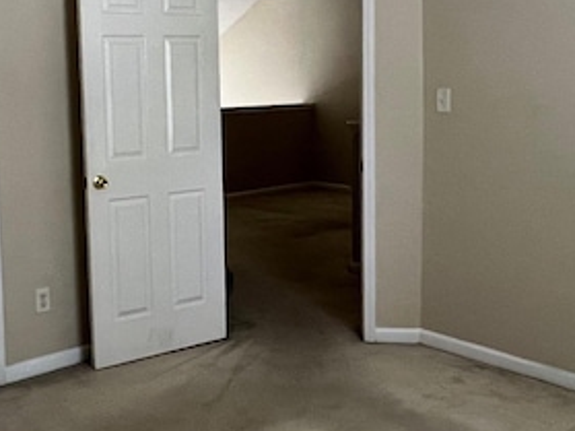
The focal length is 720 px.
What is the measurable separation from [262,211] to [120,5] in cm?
458

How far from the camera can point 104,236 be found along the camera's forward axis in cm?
340

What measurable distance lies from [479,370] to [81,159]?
6.97ft

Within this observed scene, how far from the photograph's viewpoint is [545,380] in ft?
11.1

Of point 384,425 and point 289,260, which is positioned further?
point 289,260

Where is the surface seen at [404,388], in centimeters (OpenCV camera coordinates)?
(50, 74, 329)

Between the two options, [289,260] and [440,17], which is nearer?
[440,17]

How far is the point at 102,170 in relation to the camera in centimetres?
333

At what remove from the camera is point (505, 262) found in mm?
3454

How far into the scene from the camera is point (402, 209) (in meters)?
3.74

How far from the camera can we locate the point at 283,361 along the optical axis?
141 inches

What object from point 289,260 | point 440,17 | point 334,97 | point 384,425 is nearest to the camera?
point 384,425

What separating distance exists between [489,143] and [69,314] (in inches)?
85.4

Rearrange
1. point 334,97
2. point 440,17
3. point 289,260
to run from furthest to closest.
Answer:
point 334,97, point 289,260, point 440,17

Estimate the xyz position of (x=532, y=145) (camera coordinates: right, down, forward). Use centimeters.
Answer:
(108, -32, 326)

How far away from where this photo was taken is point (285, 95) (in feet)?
32.3

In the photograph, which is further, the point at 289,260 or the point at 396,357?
the point at 289,260

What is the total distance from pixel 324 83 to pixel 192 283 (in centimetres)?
606

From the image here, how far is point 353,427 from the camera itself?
9.58 feet

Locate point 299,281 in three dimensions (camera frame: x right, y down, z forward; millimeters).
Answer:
(73, 436, 4996)

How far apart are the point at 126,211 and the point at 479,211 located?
1.69m

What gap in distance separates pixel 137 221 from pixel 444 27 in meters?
1.77

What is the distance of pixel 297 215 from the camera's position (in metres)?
7.47
